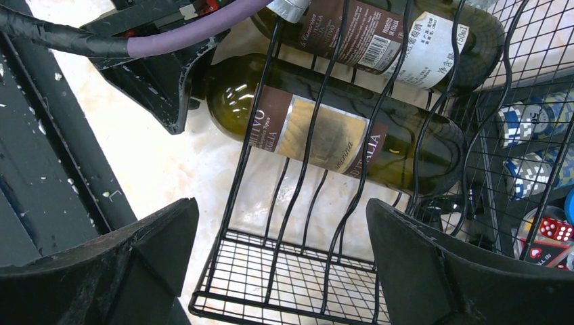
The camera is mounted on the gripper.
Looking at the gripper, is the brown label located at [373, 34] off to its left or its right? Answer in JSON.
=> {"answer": "right"}
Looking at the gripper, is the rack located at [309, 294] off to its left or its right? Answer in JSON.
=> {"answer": "right"}
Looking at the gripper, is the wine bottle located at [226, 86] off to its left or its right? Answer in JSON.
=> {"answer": "left"}
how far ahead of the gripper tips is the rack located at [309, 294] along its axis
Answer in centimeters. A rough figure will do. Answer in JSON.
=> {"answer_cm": 2}
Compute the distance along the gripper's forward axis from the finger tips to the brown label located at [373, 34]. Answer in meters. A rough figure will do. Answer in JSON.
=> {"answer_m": 0.14}
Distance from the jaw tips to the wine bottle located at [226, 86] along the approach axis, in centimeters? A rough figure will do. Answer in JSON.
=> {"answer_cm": 11}
